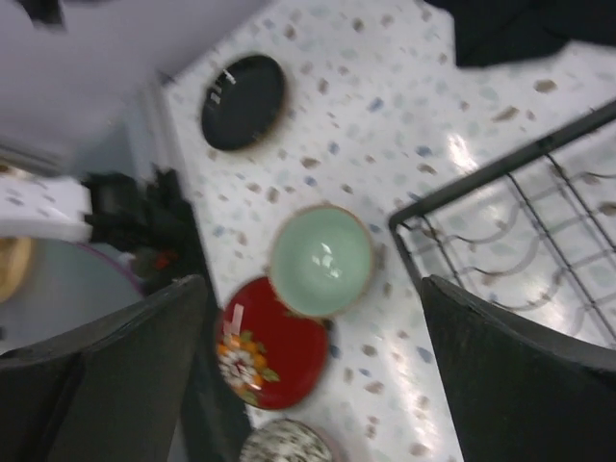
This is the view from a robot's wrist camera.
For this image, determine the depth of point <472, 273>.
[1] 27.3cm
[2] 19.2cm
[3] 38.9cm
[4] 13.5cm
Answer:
3
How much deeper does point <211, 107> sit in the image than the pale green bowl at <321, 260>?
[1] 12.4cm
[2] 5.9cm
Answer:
1
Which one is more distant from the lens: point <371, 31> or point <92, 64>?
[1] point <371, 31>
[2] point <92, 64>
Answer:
2
